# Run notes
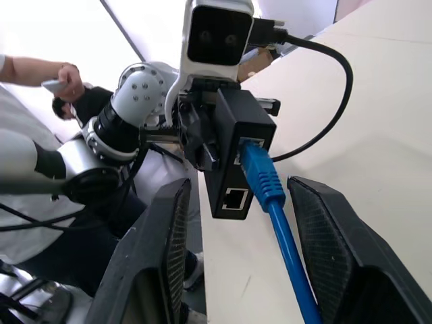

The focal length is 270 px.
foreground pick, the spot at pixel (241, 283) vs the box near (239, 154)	the box near (239, 154)
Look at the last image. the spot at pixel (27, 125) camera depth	76.1 centimeters
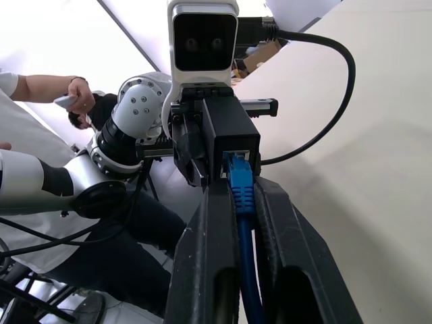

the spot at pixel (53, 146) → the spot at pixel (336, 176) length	76.6 centimeters
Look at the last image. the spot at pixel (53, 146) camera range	75.7 centimeters
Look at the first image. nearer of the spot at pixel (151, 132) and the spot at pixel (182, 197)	the spot at pixel (182, 197)
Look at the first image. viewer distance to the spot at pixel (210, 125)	15.9 centimeters
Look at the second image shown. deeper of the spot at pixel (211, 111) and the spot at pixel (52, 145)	the spot at pixel (52, 145)
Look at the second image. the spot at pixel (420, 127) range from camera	23.5 centimeters
